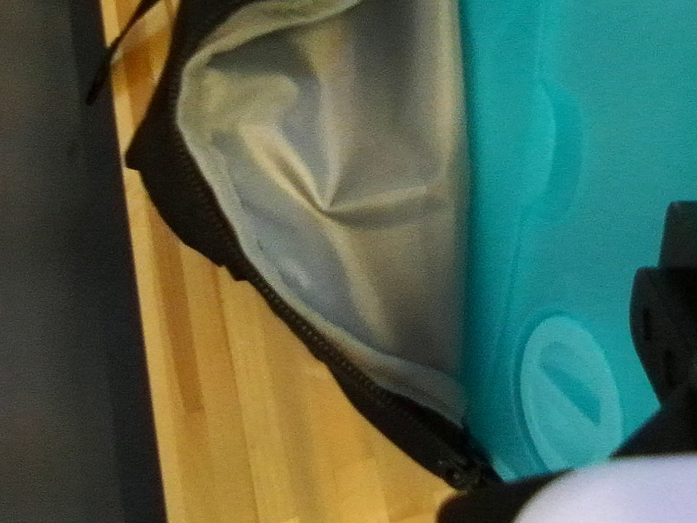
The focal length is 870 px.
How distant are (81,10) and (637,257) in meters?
0.659

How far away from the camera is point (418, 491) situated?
423 mm

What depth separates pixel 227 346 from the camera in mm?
508

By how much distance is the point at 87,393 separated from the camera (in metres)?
0.660

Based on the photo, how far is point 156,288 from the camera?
0.552 metres

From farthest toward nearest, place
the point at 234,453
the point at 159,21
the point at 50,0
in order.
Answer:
the point at 50,0
the point at 159,21
the point at 234,453

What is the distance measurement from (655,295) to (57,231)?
0.601 meters

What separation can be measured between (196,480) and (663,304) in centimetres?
41.6

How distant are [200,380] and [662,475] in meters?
0.457

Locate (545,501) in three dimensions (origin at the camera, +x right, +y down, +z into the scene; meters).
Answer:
(0.018, 0.022, 0.080)

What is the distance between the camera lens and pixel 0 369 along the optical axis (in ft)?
2.018

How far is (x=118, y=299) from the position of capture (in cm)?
69.8

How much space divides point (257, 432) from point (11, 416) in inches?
8.67

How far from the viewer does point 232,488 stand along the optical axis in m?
0.495

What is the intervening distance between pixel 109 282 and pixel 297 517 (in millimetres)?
306

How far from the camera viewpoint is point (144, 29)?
1.855ft

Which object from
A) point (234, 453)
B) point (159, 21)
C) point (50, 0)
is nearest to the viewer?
point (234, 453)

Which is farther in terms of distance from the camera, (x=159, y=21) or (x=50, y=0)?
(x=50, y=0)

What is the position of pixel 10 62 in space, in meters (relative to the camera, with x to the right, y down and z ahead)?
(-0.264, -0.156, 0.685)

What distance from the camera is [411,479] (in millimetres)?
425

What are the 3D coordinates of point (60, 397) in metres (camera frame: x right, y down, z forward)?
(-0.206, 0.097, 0.644)
